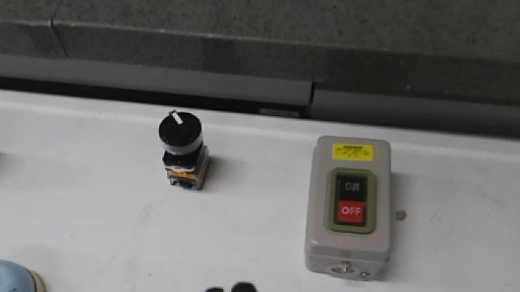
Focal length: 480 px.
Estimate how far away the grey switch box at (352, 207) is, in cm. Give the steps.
Real size ≈ 5.7 cm
Edges: (309, 205), (389, 210)
Apparent size = sqrt((389 - 309)^2 + (210 - 205)^2) = 80 px
Depth = focal length * real size / apparent size = 480 * 5.7 / 80 = 34.2 cm
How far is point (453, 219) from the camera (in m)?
0.401
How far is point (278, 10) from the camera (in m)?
0.405
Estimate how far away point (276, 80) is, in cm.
44.3
